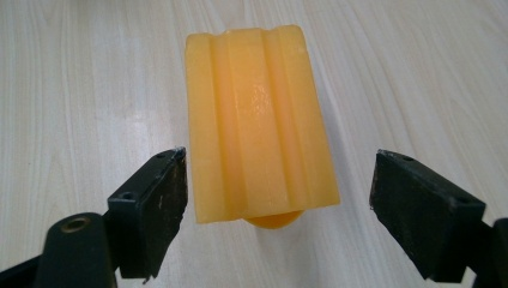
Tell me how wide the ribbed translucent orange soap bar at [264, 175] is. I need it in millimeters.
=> About 70 millimeters.
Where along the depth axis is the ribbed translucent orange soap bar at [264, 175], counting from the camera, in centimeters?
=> About 13.0 centimeters.
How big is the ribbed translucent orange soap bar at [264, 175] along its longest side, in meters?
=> About 0.116 meters.
